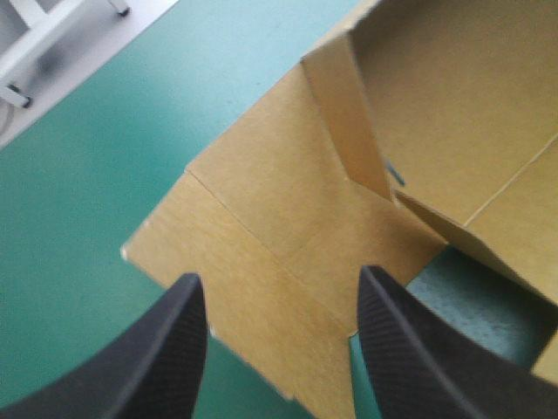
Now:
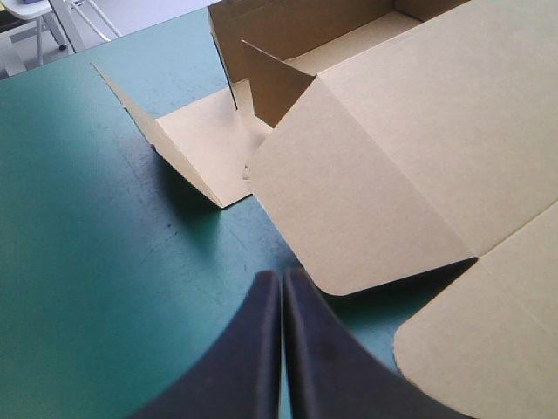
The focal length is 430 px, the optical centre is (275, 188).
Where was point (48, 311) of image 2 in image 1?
out of view
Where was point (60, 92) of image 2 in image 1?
[102, 154]
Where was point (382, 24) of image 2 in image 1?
out of view
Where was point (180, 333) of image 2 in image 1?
out of view
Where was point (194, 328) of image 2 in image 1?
out of view
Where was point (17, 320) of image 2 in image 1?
out of view
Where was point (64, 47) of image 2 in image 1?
out of view
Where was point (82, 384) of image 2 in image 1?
out of view
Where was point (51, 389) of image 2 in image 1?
out of view
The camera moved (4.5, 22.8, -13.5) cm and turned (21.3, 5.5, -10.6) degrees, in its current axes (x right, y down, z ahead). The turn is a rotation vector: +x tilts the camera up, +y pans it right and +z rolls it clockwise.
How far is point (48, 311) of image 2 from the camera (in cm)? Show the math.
Match in image 1: out of view, so can't triangulate
Estimated depth ≈ 33.4 cm
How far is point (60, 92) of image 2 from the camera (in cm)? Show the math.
Match in image 1: (102, 154)
Lens distortion: small
Corrected for the turn = (102, 154) rotated by (-21.3, -5.5, 10.6) degrees = (41, 280)
Shift in y = 280 - 92 = 188 px
Pixels from centre = 280 - 188 = 92 px
Depth = (focal length × move down - pixels from centre × move ahead) / shift = (430 × 22.8 - 92 × (-13.5)) / 188 = (9804 - (-1242)) / 188 = 11046 / 188 = 58.8 cm
